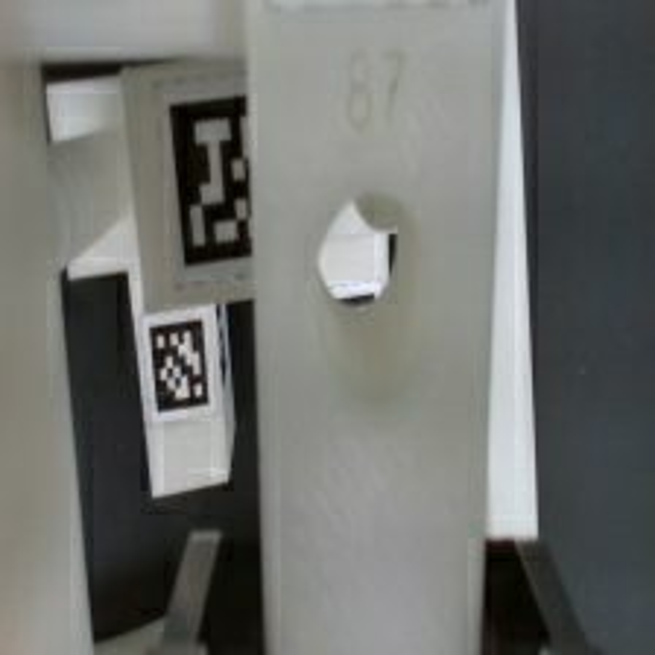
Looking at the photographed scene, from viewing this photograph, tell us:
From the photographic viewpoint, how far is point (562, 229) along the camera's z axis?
0.21m

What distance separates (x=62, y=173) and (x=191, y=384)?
9.4 centimetres

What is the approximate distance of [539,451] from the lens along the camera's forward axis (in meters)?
0.23

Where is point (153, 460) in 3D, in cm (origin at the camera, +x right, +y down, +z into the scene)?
(-7.2, 3.1, 18.6)

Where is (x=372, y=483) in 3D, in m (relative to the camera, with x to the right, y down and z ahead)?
(0.005, 0.012, 0.062)

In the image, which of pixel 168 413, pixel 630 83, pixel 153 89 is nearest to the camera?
pixel 153 89

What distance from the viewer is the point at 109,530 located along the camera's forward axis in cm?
22.0

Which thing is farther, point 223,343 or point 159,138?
point 223,343

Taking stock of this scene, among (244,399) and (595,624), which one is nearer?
(244,399)

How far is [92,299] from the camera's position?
7.99 inches

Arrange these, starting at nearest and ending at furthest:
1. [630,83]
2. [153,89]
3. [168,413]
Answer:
[153,89] → [168,413] → [630,83]

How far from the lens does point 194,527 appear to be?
0.731ft

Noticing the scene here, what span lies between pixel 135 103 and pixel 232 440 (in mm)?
113

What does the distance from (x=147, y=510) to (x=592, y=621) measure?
23.1 cm

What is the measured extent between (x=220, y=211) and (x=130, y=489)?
14.0cm

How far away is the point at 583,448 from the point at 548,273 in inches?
2.21

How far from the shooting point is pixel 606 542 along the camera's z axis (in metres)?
0.24

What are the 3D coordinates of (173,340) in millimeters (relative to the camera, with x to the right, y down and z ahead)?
(-62, 4, 181)

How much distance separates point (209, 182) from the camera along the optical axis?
0.11m

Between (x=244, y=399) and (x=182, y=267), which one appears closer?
(x=182, y=267)

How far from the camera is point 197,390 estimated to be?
0.605ft

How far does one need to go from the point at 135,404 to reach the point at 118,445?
0.047 ft

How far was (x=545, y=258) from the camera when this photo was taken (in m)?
0.21
